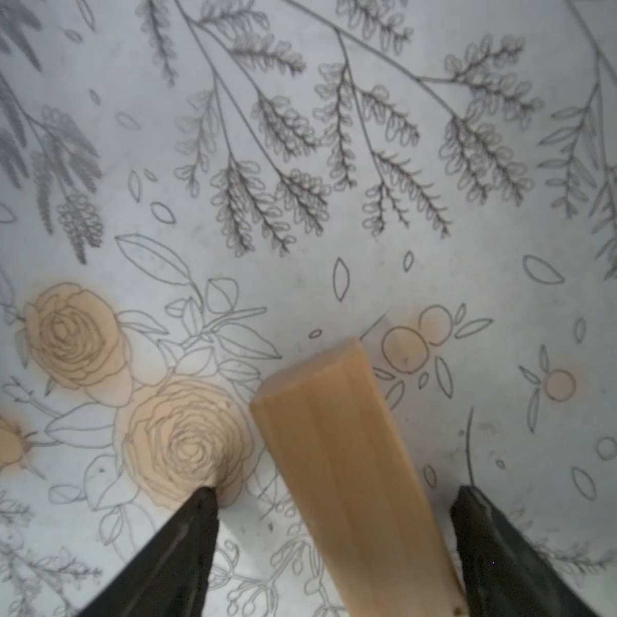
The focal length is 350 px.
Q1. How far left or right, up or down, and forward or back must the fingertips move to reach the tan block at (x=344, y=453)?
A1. Approximately 0.1 inches to the right, 0.9 inches up and 0.2 inches back.

